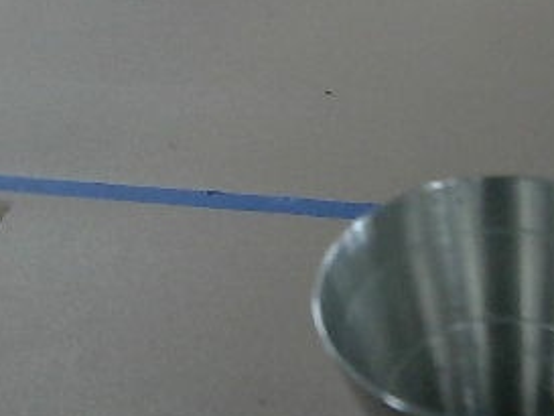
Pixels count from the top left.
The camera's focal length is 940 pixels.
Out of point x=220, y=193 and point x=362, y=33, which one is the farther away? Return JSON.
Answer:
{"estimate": "point x=362, y=33"}
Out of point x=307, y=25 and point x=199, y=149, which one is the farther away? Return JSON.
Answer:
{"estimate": "point x=307, y=25"}
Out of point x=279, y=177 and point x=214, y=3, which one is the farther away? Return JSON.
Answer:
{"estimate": "point x=214, y=3"}
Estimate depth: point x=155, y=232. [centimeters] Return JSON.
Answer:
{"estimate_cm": 34.5}
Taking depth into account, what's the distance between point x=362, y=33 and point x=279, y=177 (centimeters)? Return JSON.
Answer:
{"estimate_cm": 12.5}
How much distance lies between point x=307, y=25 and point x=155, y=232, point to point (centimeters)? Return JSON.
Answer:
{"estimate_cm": 17.1}
